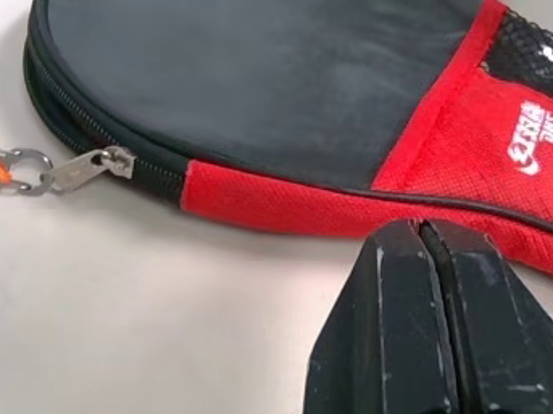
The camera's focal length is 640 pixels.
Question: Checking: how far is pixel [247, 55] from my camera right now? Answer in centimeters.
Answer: 22.6 cm

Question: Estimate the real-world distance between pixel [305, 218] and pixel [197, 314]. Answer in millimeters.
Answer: 40 mm

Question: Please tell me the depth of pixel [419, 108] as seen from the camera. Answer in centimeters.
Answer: 20.9 cm

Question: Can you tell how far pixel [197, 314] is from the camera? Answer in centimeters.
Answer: 17.1 cm

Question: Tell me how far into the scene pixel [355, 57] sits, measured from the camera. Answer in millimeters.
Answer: 231 mm

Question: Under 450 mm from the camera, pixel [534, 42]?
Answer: yes

